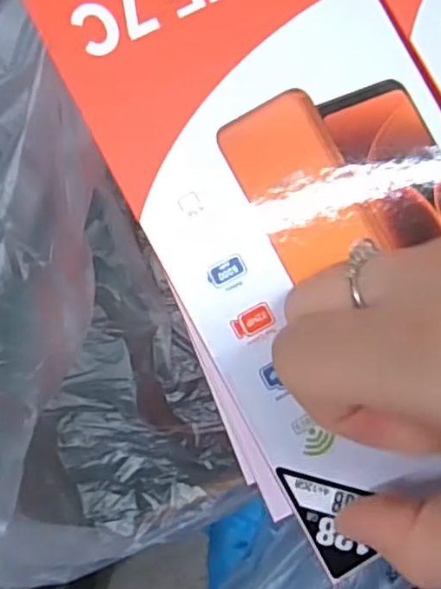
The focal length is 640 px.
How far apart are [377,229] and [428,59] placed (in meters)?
0.053

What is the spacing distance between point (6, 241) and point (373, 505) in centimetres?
15.6

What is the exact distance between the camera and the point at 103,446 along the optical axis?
0.335 m

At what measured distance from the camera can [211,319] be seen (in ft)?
0.569

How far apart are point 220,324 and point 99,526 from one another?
0.196 m

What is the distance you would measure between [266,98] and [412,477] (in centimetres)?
10.9

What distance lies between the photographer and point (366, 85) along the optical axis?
0.176 meters

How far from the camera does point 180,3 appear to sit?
0.175 metres

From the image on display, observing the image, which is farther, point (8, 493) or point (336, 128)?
point (8, 493)

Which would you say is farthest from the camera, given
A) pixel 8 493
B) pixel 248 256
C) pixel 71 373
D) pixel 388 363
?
pixel 71 373

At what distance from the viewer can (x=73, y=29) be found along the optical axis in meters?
0.173

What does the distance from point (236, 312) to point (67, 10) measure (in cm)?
9.4

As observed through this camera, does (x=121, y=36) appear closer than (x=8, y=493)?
Yes

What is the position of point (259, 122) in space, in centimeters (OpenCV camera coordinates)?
(1.1, -4.8, 17.5)

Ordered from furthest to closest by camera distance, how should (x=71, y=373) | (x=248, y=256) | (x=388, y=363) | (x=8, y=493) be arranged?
(x=71, y=373), (x=8, y=493), (x=248, y=256), (x=388, y=363)

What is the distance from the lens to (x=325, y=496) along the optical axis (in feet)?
0.565

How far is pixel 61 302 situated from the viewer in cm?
27.3

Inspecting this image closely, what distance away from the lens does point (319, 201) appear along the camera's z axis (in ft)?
0.570

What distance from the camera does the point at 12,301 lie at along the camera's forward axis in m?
0.244

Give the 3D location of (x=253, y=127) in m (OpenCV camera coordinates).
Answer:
(0.009, -0.046, 0.175)

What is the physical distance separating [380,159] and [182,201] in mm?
56

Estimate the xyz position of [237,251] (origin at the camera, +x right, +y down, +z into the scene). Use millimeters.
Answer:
(5, -12, 173)

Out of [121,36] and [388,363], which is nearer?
[388,363]
